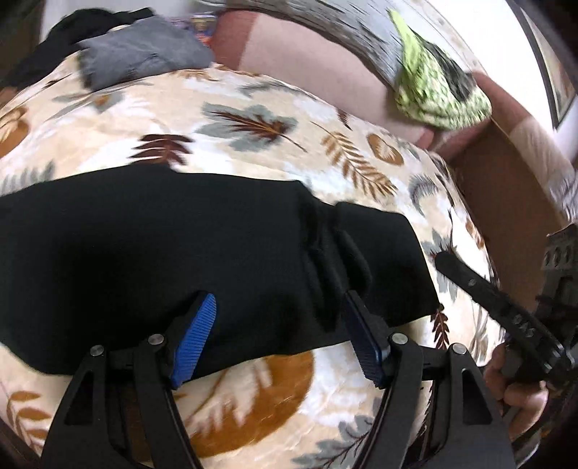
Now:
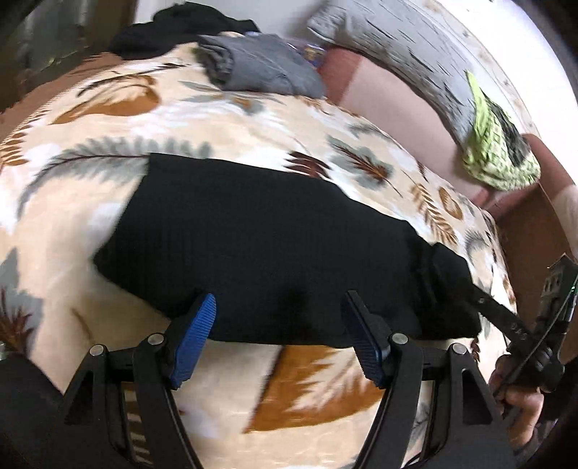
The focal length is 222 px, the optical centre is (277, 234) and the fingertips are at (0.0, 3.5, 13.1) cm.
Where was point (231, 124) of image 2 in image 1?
[76, 131]
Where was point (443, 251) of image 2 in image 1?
[353, 211]
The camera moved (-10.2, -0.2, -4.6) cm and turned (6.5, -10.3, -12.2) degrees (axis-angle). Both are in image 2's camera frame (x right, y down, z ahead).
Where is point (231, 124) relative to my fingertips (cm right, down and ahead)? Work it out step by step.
Same point in image 1: (76, 131)
Lens distortion: too large to triangulate
Depth by eye ≈ 23.5 cm
Right of the camera ≈ -5.5 cm
Down from the camera ≈ -13.1 cm
Offset = (right, down, depth) - fingertips = (-5.5, -13.1, 23.5) - (0.0, 3.5, 13.1) = (-5.5, -16.6, 10.4) cm
Between the fingers? no
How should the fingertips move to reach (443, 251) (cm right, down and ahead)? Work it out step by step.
Same point in image 1: (353, 211)
Lens distortion: too large to triangulate
Depth by eye ≈ 21.1 cm
Right of the camera ≈ 19.8 cm
Down from the camera ≈ 2.0 cm
Offset = (right, down, depth) - fingertips = (19.8, 2.0, 21.1) - (0.0, 3.5, 13.1) = (19.8, -1.5, 8.0) cm
Between the fingers? no
